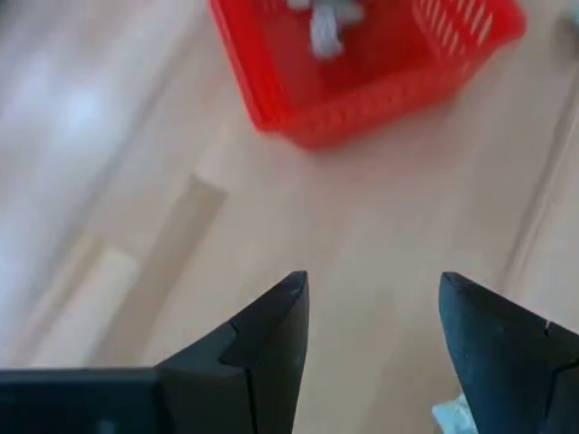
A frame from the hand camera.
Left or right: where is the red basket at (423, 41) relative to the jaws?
Right
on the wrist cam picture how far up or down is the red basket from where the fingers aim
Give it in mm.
Up 75 millimetres
